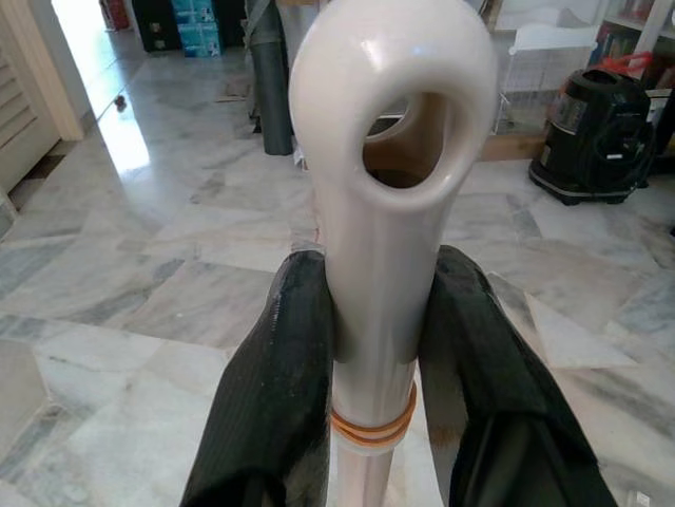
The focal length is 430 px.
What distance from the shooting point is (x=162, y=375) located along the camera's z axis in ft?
3.221

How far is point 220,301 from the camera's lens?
1167 millimetres

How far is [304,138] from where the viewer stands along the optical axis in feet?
0.213

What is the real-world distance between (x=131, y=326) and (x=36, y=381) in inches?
8.80

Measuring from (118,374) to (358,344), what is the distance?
3.496 ft

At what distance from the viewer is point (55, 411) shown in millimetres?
914

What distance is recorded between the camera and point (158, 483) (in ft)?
2.626

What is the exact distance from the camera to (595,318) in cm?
110.3

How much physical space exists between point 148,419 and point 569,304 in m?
1.061

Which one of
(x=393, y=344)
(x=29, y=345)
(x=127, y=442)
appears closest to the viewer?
(x=393, y=344)

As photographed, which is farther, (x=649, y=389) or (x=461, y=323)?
(x=649, y=389)

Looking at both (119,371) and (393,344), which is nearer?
(393,344)

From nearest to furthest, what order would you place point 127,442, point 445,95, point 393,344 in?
point 445,95
point 393,344
point 127,442

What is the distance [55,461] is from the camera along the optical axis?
83.5 centimetres

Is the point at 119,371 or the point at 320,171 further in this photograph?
the point at 119,371

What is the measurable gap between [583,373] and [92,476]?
104.3 centimetres

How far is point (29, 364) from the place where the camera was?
3.305 feet

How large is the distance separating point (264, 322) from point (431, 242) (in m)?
0.032

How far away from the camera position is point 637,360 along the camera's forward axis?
1.000 metres

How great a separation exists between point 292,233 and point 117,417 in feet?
2.370

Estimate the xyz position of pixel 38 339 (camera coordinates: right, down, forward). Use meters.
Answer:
(-0.755, 0.214, 1.068)

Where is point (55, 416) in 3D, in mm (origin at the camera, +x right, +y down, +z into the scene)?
(-604, 344, 905)

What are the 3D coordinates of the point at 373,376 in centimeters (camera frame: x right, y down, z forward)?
(0.7, 2.7, 9.4)
